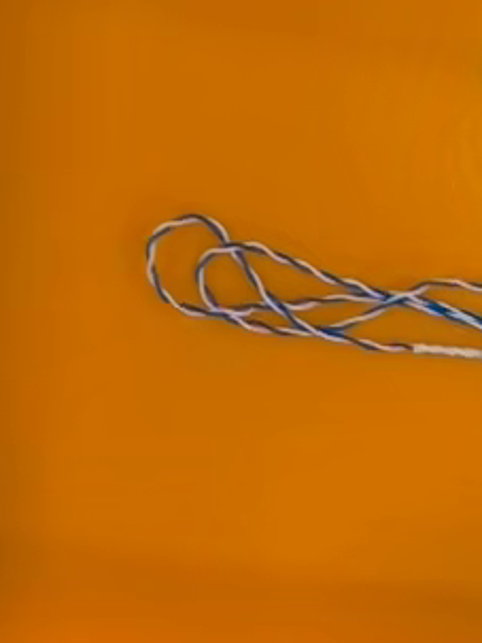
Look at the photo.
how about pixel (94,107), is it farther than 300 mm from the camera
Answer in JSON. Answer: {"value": false}
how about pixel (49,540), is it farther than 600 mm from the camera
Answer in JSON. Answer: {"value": false}
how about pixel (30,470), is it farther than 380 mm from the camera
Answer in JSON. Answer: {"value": false}
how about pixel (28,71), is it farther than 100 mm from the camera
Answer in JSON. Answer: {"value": true}
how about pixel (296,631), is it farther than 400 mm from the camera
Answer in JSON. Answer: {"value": false}
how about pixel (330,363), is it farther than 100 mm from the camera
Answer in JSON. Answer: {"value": true}
